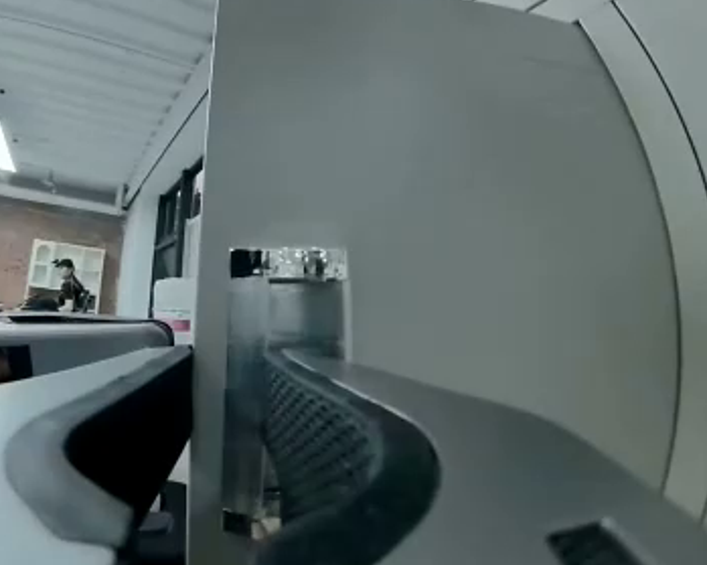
**Pixel 9,221 — depth (centimetres)? A rough figure will do. Tell me briefly.**
Approximately 232 cm.

**What's the depth to pixel 140,175 (centimetres)? A rough figure will do. Tell me briefly.**
Somewhere near 283 cm.

**Calculate the distance from pixel 122,160 to pixel 9,221. Answer in centimetres. A rough figure will do. Tell me briefly.**
Best guess: 203 cm.

**Distance from camera to pixel 69,47: does it exceed 62 cm?**
yes

**Does pixel 351,294 lie beyond 8 cm of the camera?**
yes

**Which has more distance from the camera: pixel 355,341 or pixel 90,231? Tell me briefly.**
It would be pixel 90,231.

**Along the viewing direction, how far away is pixel 122,160 (centimetres)? A rough figure will do. Tell me briefly.**
It's roughly 264 cm from the lens.

